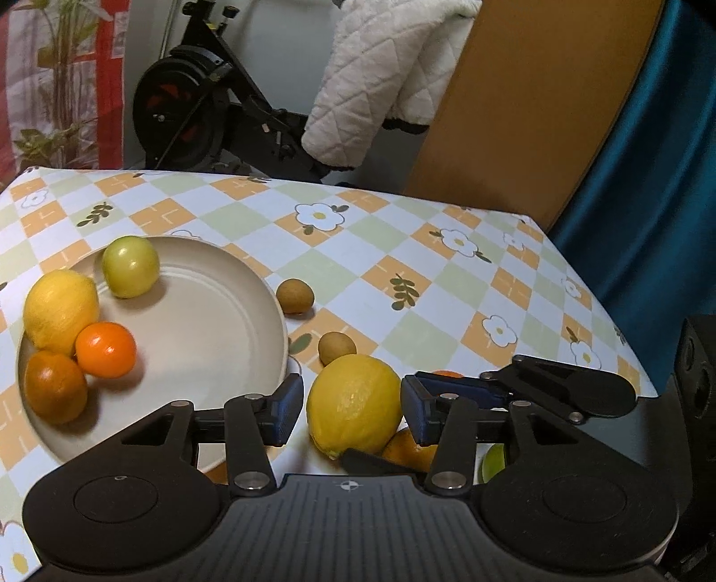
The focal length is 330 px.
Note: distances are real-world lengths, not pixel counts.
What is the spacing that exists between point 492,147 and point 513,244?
210mm

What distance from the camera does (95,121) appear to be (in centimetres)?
61.7

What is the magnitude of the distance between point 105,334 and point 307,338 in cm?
14.4

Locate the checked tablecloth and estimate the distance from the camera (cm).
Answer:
(448, 287), 33.5 cm

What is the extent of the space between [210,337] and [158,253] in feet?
0.29

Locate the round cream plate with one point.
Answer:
(251, 287)

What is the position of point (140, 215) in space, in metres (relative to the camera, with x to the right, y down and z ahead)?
(-0.215, -0.091, 0.288)

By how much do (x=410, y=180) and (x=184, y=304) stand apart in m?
0.53

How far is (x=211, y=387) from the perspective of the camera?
194mm

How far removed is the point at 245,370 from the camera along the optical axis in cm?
20.6

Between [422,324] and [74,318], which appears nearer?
[74,318]

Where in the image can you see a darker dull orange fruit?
[55,387]

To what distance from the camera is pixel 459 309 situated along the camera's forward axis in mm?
317

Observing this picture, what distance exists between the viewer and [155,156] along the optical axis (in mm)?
1041

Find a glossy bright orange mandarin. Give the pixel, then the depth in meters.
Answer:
[106, 349], 0.156 meters

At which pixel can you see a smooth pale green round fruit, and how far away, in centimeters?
[131, 267], 19.6 centimeters

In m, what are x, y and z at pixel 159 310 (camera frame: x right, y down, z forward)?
(-0.139, 0.005, 0.218)

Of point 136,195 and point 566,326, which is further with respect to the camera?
point 566,326

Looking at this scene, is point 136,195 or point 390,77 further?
point 390,77

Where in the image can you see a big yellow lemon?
[61,311]

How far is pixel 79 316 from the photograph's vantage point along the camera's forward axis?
15.6cm

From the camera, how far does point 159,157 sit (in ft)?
3.41

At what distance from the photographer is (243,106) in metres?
0.71
